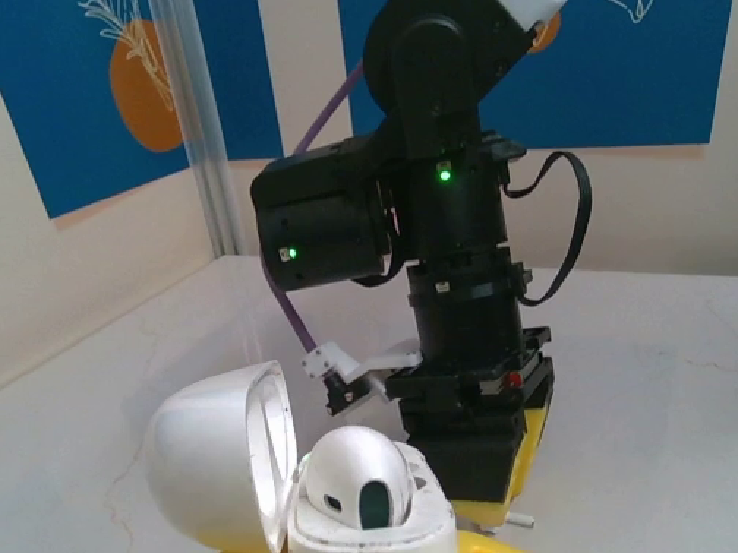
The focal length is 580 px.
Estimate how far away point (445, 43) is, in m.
0.23
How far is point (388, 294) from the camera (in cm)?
66.6
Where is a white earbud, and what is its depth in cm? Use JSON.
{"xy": [358, 479], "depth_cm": 6.6}
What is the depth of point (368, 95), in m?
0.73
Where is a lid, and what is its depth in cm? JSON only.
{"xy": [220, 442], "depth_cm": 6.3}
